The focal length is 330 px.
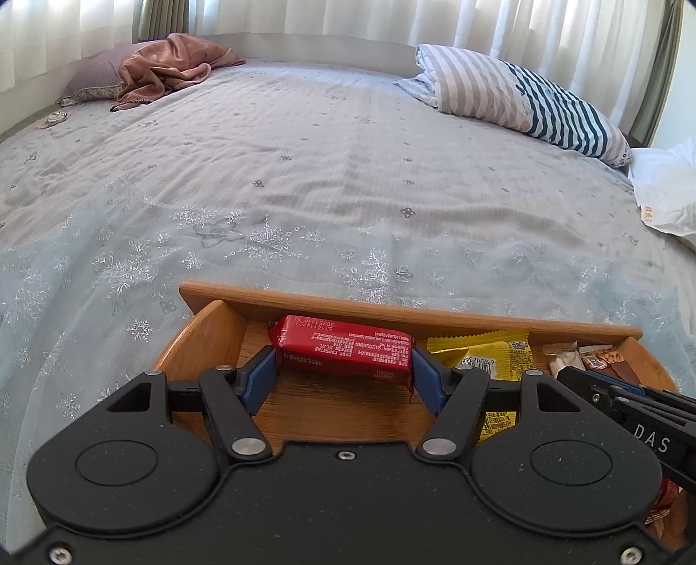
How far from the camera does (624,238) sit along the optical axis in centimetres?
42.6

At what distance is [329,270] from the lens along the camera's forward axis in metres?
0.24

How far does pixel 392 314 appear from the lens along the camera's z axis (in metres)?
0.18

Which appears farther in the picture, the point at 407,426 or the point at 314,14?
the point at 314,14

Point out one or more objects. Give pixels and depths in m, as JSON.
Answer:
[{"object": "grey patterned bedspread", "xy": [331, 174], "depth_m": 0.354}]

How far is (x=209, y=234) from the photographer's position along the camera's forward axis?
249mm

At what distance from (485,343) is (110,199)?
316mm

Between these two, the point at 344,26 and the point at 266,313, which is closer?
the point at 266,313

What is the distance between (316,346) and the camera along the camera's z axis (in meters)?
0.15

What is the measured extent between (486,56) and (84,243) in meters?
1.23

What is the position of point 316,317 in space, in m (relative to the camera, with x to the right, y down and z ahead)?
(-0.017, 0.024, 0.180)

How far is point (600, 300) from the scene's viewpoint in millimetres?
247

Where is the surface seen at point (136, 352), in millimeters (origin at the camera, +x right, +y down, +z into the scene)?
(-123, 46, 158)

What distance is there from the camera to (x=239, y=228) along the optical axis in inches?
10.18

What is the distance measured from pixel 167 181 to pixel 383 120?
0.43 m

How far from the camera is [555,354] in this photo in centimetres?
18.4

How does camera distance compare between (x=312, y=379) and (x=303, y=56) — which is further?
(x=303, y=56)

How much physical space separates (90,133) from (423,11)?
1240 mm
